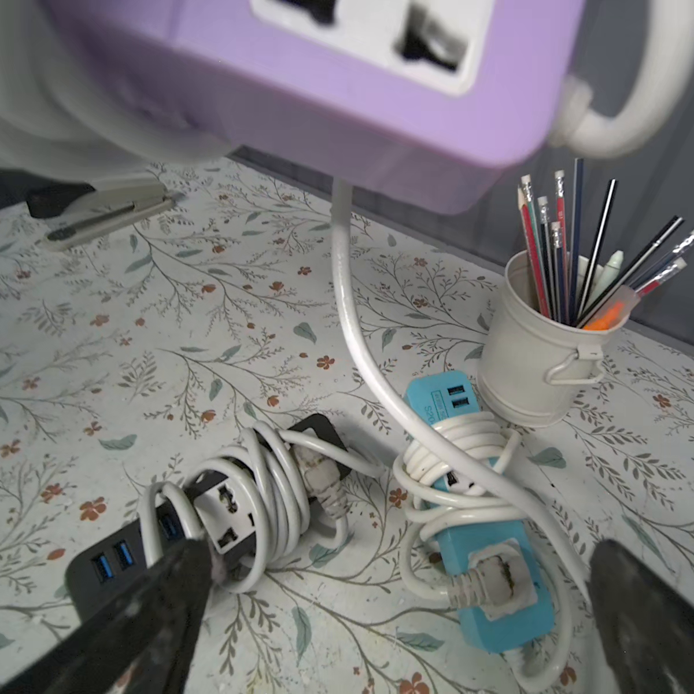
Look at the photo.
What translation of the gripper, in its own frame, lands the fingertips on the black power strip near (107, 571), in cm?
15.3 cm to the left, 9.9 cm down and 6.5 cm forward.
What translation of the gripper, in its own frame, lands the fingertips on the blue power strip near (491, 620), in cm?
4.8 cm to the right, 14.0 cm down and 6.7 cm forward.
